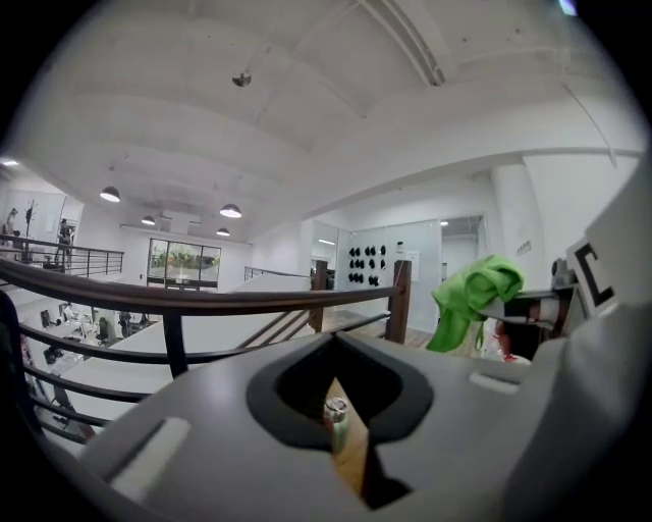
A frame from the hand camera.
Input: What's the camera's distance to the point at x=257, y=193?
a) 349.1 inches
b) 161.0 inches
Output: b
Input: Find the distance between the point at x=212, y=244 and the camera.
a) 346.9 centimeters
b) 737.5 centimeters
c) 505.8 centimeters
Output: c
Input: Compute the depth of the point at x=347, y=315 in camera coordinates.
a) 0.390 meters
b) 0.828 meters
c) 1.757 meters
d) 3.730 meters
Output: d
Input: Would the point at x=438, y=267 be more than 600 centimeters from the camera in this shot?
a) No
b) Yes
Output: a
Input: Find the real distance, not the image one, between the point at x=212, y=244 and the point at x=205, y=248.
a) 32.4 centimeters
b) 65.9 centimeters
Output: a
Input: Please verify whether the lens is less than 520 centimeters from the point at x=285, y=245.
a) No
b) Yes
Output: b
